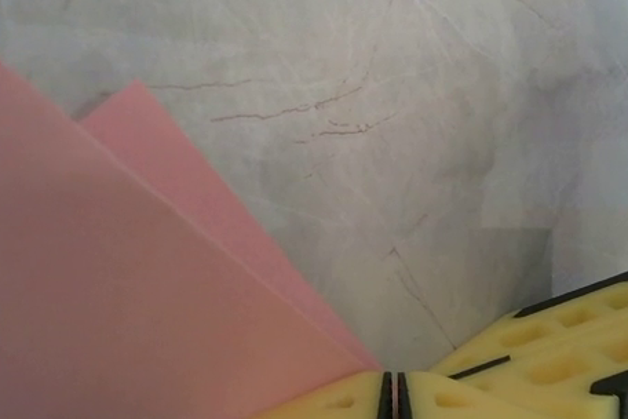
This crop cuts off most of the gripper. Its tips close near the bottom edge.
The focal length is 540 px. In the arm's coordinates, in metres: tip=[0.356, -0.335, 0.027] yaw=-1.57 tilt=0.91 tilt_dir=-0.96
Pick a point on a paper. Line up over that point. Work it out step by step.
Paper: at (124, 317)
Spot straight below the gripper: (362, 389)
Error right in the image ≈ -0.044 m
Error up in the image ≈ 0.020 m
Image right, in the arm's axes = (cos(yaw), sin(yaw)) = (cos(-1.57), sin(-1.57)) = (0.001, -1.000)
Image up, in the arm's axes = (-sin(yaw), cos(yaw)) = (1.000, 0.001)
Move = error right * image right + error up * image up = -0.044 * (0.001, -1.000) + 0.020 * (1.000, 0.001) = (0.020, 0.044) m
Goal = tip + move = (0.356, -0.335) + (0.020, 0.044) = (0.376, -0.291) m
Length of the move = sqrt(0.020^2 + 0.044^2) = 0.048 m
Lined up to begin with (within 0.02 m)? 0.048 >= 0.02, so no
